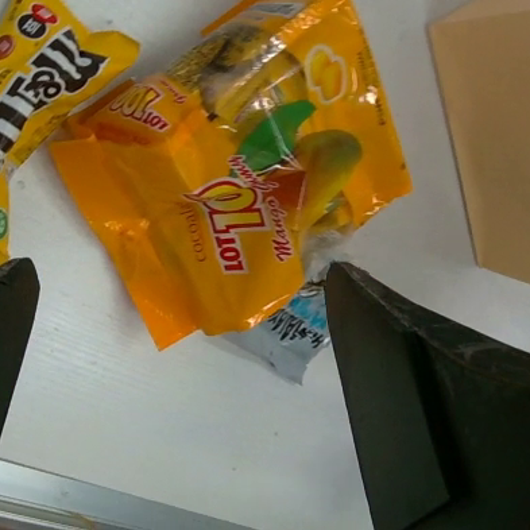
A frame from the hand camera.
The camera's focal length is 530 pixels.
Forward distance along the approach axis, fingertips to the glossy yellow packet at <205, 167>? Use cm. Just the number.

8.4

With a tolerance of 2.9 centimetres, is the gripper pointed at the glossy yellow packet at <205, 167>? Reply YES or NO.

NO

